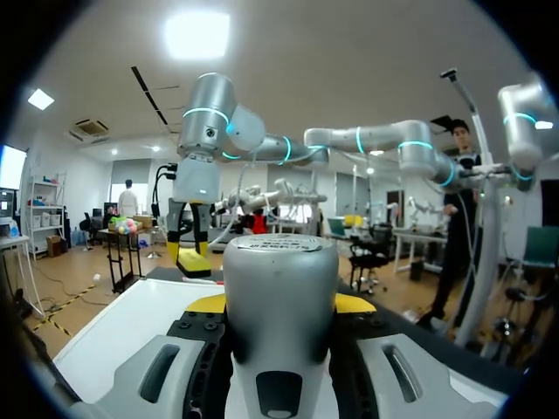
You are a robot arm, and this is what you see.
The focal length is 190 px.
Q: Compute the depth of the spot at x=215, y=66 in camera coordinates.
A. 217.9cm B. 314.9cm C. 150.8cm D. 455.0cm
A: C. 150.8cm
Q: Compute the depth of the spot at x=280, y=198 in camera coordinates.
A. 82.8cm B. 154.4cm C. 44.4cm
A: B. 154.4cm
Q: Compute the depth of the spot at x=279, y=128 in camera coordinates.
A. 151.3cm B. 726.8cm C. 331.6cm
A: C. 331.6cm
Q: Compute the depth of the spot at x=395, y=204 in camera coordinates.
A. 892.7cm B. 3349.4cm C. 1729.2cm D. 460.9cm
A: D. 460.9cm
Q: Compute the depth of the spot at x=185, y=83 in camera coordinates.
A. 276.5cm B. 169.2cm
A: B. 169.2cm
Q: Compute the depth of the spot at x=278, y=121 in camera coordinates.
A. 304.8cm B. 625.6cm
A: A. 304.8cm
